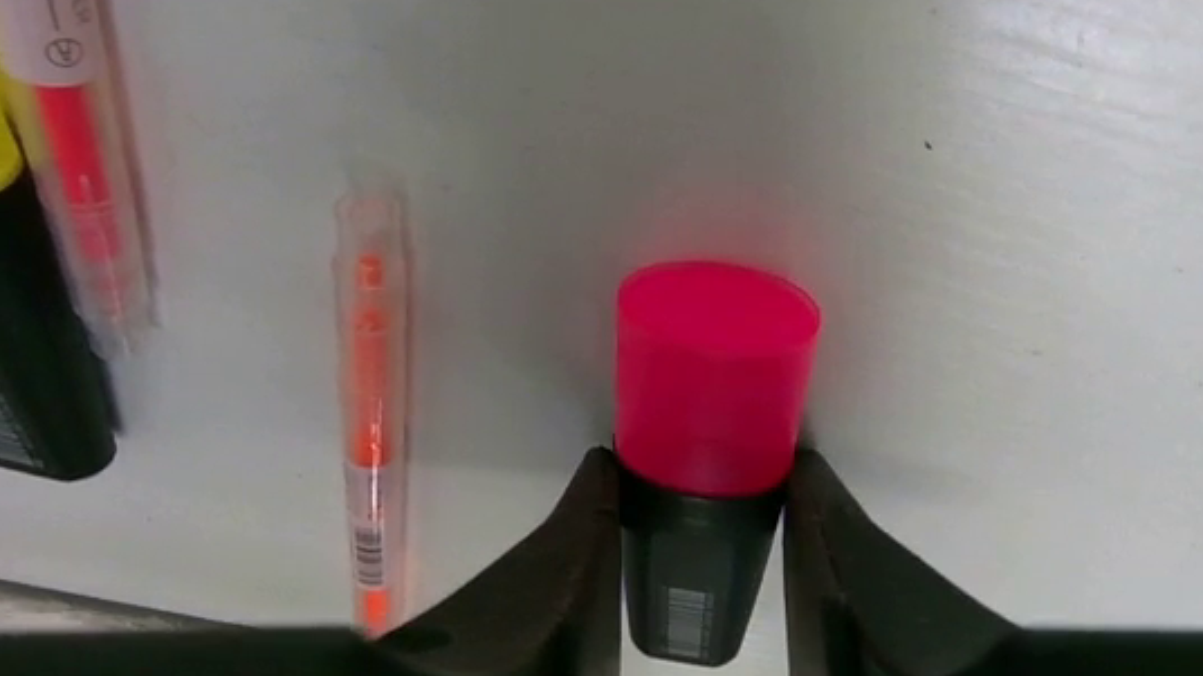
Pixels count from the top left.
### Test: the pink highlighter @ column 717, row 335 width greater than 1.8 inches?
no

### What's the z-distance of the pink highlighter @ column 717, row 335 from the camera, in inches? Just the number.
4.3

